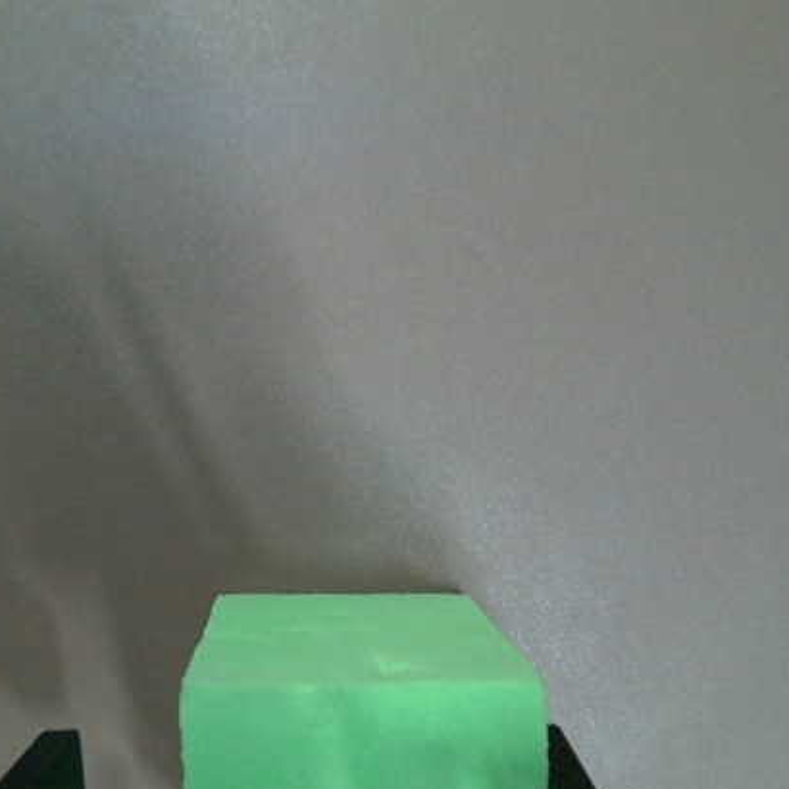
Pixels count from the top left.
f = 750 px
(1) How far would my fingertips travel in a straight line to get to the green block?
A: 17 mm
B: 51 mm
C: 29 mm
D: 89 mm
Solution: B: 51 mm
